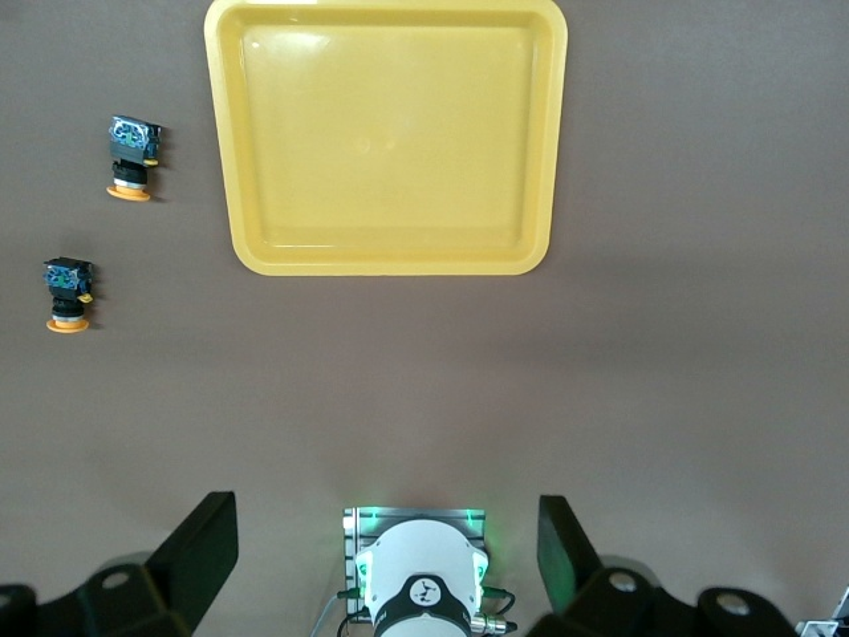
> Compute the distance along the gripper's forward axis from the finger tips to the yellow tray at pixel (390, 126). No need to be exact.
39 cm
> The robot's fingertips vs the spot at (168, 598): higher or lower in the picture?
higher
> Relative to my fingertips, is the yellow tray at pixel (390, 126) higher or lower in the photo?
higher
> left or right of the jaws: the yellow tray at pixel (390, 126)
left
